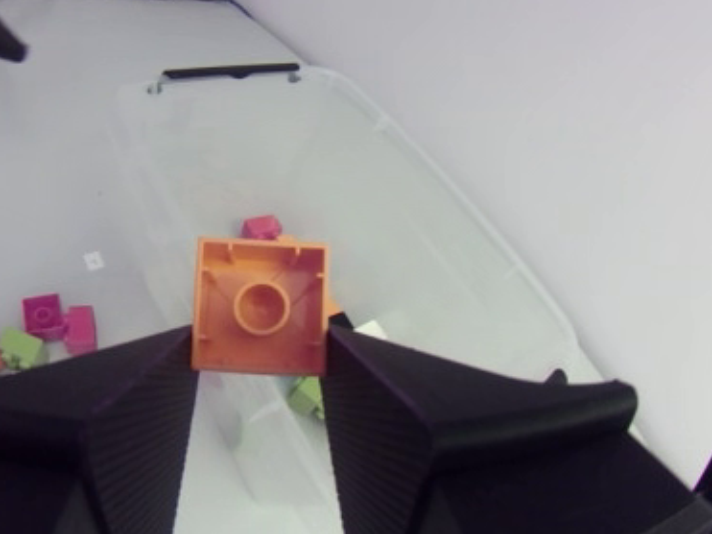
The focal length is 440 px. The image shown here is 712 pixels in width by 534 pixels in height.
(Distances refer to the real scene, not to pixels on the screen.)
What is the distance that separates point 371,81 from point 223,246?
62.3 centimetres

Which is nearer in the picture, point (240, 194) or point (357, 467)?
point (357, 467)

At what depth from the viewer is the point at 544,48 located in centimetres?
45.0

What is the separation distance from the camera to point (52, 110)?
0.41m

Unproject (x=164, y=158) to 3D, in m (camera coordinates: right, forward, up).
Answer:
(-0.134, 0.280, 0.076)

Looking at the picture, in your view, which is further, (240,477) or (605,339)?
(605,339)

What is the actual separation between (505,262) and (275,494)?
0.744 ft

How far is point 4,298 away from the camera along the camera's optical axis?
10.75 inches

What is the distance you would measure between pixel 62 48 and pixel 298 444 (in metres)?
0.67

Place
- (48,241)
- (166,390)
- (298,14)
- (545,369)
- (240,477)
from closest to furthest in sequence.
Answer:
(166,390)
(545,369)
(240,477)
(48,241)
(298,14)

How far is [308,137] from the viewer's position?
14.06 inches

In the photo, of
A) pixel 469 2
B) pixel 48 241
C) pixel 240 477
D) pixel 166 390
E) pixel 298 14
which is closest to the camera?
pixel 166 390

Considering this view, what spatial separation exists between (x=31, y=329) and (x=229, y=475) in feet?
0.60

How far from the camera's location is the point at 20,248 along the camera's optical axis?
0.30m

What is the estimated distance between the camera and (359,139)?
0.33 metres

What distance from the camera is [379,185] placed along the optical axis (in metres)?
0.33

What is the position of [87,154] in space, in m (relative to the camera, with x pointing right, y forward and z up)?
(-0.288, 0.397, 0.119)

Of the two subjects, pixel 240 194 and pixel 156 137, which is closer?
pixel 156 137

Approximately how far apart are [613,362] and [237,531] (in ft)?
1.65

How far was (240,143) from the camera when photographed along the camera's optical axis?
32.0 cm

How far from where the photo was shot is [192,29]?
0.65 meters

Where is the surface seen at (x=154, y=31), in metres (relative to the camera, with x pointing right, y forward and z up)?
(-0.329, 0.604, 0.400)

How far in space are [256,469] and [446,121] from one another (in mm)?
499
